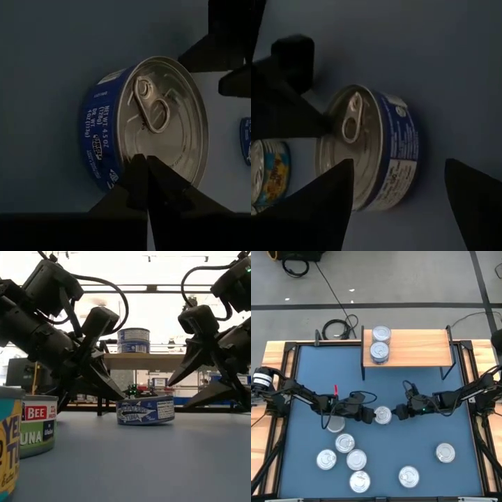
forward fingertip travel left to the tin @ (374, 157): 2.0 cm
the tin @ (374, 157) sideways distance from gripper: 1.3 cm left
